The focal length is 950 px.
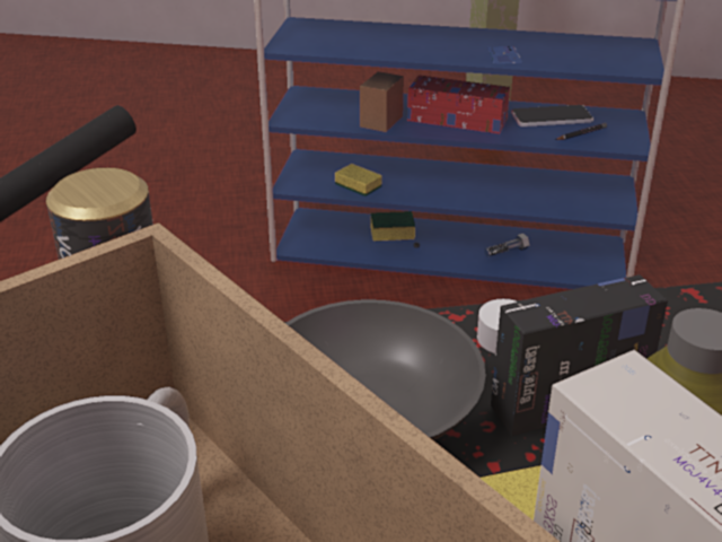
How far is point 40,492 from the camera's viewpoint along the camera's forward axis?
436 millimetres

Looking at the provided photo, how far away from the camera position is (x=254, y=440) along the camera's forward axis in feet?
1.59

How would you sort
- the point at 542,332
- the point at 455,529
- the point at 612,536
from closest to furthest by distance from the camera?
the point at 612,536, the point at 455,529, the point at 542,332

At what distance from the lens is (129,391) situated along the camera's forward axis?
1.738ft

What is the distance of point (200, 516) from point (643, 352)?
0.886 ft

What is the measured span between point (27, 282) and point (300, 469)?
15.9 cm

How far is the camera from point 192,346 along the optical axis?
0.51m

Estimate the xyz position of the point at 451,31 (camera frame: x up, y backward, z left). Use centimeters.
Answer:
(48.4, -192.2, -18.3)

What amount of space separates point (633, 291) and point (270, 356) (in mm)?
217

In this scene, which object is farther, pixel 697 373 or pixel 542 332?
pixel 542 332

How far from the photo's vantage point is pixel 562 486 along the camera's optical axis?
32.5cm

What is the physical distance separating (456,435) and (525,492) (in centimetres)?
7.9

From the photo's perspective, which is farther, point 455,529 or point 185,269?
point 185,269

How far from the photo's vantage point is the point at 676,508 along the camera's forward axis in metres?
0.28

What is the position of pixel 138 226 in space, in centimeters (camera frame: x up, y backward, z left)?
(2.4, -50.4, 11.8)

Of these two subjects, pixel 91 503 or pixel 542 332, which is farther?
pixel 542 332

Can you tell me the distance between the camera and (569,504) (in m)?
0.33

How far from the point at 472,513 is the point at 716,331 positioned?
0.480ft

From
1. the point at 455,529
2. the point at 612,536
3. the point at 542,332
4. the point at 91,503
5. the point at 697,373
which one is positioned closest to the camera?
the point at 612,536

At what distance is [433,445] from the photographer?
1.196 ft

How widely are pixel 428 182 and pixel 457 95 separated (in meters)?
0.23

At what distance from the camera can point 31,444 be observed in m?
0.42

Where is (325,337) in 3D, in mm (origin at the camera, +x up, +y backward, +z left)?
(-41, -586, 22)
